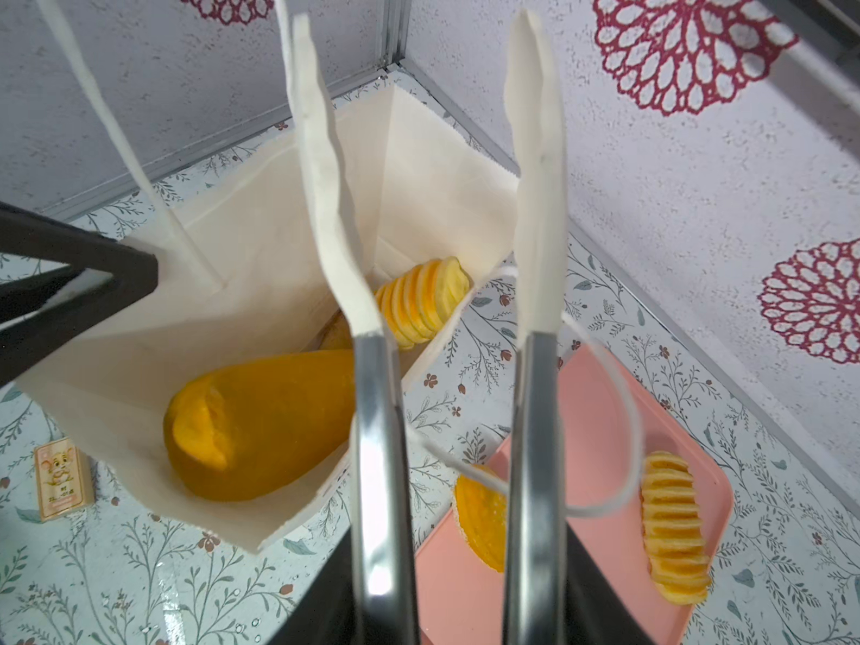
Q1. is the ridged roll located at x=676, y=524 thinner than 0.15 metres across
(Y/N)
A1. Y

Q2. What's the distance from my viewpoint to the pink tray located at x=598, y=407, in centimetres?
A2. 47.7 centimetres

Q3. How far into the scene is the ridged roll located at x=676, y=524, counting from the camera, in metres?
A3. 0.406 metres

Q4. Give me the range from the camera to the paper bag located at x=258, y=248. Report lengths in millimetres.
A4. 207 millimetres

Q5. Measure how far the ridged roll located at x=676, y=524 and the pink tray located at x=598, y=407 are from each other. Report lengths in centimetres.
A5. 14.2 centimetres

